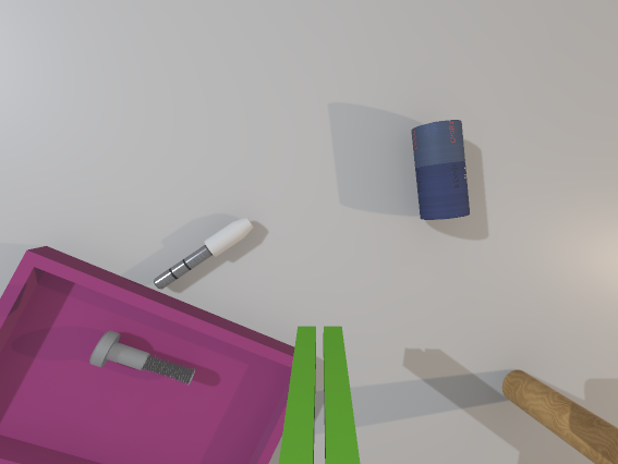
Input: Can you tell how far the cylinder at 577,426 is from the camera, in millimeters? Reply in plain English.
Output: I'd estimate 168mm.
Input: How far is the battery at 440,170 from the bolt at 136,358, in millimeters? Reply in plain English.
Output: About 171mm apart.
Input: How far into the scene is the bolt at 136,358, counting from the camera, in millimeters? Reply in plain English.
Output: The camera is 162mm from the bolt at 136,358.
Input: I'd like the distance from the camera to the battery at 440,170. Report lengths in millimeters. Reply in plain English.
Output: It's roughly 171mm from the lens.
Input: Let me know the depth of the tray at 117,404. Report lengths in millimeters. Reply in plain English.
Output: Roughly 173mm from the viewpoint.
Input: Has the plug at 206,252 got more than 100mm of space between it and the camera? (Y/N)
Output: Y
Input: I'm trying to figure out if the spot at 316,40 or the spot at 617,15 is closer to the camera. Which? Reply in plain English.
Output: The spot at 316,40, by the look of it.
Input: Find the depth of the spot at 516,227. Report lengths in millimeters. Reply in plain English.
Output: About 210mm.
